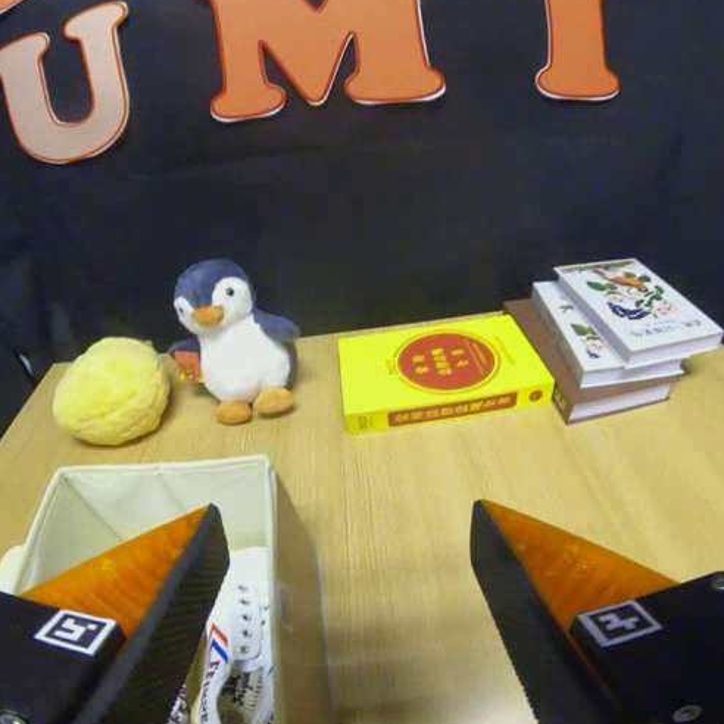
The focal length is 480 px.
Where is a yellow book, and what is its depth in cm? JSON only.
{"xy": [442, 373], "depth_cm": 59.3}
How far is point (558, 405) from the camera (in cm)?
54.3
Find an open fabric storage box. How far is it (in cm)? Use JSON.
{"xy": [253, 504], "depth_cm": 34.1}
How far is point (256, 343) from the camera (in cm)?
59.5
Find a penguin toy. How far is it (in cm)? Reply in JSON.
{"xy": [236, 342], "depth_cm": 58.8}
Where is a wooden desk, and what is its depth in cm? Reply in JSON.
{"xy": [682, 492], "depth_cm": 39.2}
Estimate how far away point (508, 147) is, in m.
0.687
